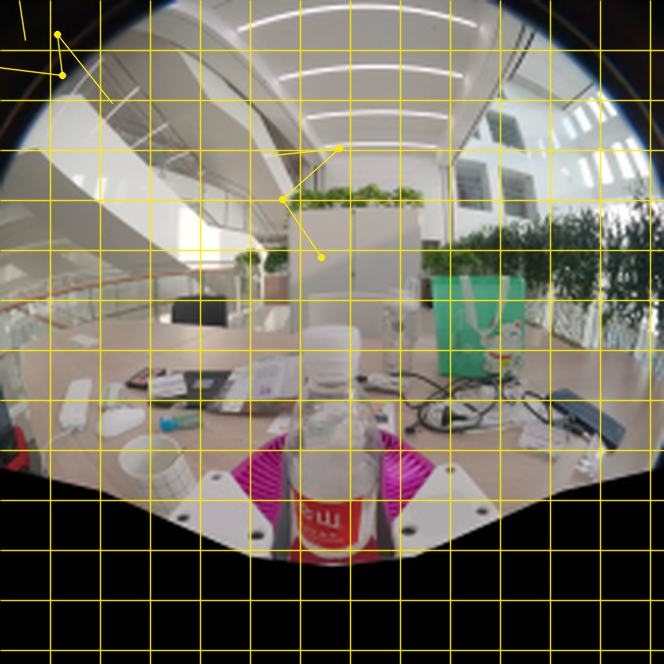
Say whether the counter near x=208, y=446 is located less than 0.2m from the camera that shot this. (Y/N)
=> N.
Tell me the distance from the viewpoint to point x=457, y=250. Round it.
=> 2.7m.
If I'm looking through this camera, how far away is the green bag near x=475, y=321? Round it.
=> 0.5m.
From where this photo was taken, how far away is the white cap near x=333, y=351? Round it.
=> 0.1m.
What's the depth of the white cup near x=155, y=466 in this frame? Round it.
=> 0.2m.
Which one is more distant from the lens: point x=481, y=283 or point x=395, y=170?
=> Point x=395, y=170.
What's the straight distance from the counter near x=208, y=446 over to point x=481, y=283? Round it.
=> 0.6m.
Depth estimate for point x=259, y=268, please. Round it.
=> 3.2m.
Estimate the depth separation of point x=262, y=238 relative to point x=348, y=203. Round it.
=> 3.3m.
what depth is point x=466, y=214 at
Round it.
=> 6.1m.
